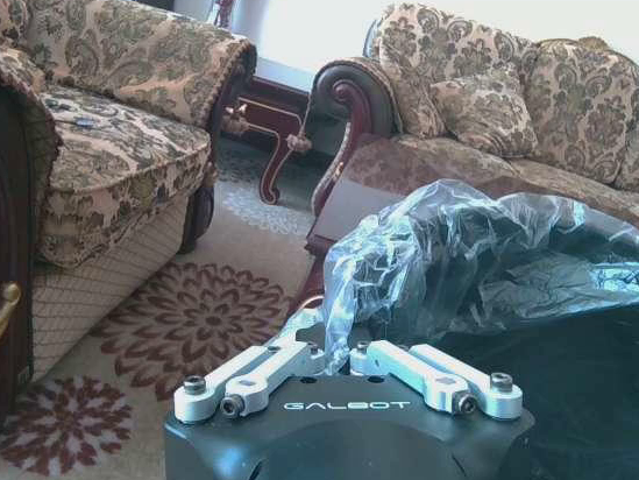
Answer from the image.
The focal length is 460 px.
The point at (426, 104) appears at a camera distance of six feet.
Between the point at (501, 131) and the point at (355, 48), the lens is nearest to the point at (501, 131).
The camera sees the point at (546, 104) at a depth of seven feet.
